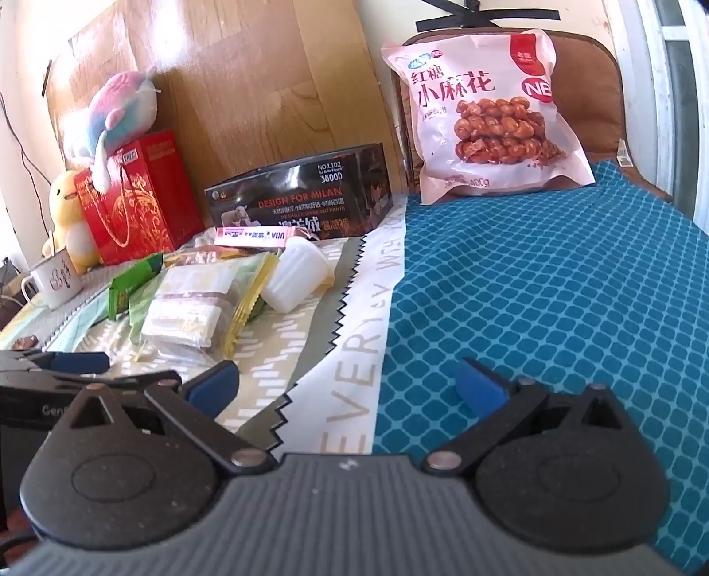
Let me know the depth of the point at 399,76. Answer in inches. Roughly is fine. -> 15 in
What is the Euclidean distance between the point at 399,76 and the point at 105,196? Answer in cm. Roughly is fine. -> 51 cm
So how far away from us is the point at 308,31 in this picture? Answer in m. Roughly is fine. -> 0.36 m
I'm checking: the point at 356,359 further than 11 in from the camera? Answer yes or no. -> No
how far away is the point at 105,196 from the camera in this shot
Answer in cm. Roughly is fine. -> 44 cm
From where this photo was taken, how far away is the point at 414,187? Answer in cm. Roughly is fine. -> 45 cm
